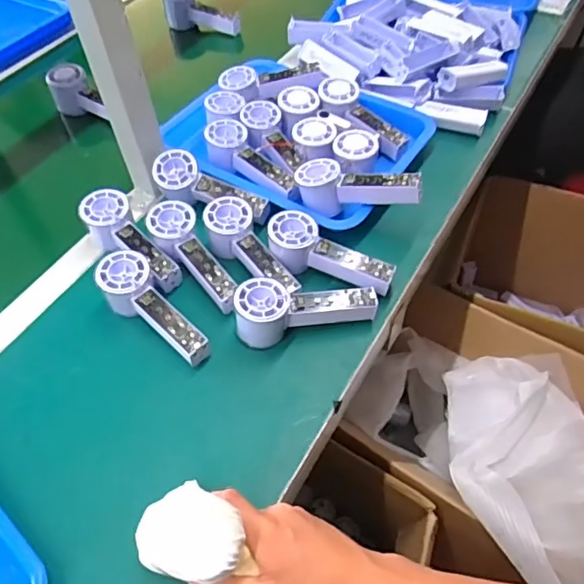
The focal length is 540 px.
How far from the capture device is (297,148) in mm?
725

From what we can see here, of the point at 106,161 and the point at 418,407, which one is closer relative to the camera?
the point at 106,161

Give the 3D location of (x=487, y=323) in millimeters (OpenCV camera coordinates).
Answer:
(362, 58, 1000)

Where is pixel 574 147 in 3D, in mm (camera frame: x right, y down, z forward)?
(690, -352, 1322)

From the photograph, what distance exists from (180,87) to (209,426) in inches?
30.82

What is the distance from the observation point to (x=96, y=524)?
495 millimetres

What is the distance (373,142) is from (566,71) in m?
0.859

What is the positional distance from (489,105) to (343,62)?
231mm

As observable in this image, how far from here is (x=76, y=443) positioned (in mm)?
543

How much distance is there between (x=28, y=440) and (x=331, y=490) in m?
0.681

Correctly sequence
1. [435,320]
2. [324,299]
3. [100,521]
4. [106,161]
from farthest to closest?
[435,320] → [106,161] → [324,299] → [100,521]

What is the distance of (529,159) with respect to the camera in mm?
1448

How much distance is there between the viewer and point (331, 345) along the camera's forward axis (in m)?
0.587

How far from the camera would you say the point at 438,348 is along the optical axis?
3.468 ft

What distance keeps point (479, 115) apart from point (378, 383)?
50.4 cm

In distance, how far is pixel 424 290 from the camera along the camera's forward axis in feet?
3.421

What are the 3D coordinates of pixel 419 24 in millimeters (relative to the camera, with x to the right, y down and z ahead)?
(205, -431, 873)

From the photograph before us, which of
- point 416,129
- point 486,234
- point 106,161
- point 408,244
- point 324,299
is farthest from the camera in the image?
point 486,234

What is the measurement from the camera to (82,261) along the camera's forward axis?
2.225ft

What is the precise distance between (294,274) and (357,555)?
1.022 feet

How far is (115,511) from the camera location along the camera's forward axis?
50.3 cm

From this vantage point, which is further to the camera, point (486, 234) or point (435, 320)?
point (486, 234)

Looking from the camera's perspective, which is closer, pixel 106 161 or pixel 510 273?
pixel 106 161
